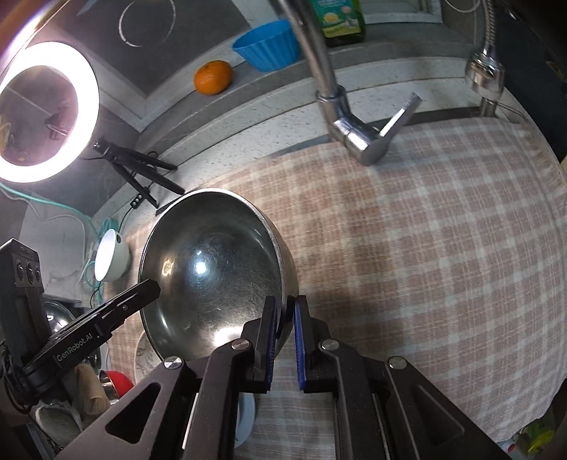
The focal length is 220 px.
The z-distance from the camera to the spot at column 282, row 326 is 11.0 cm.
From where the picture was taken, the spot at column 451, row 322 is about 15.9 cm away.
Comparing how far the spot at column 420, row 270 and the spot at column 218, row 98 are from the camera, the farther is the spot at column 218, row 98.
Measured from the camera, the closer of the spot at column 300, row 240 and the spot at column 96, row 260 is the spot at column 300, row 240.
